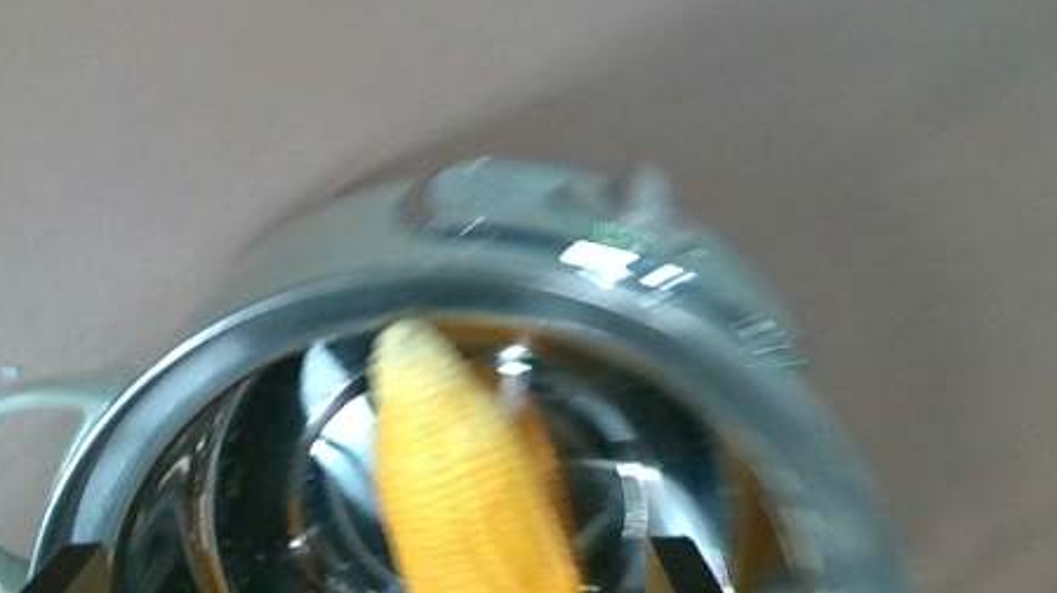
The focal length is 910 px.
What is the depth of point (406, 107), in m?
0.344
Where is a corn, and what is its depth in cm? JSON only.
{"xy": [486, 556], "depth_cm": 26.4}
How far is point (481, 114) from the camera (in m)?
0.342
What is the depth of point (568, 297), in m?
0.221
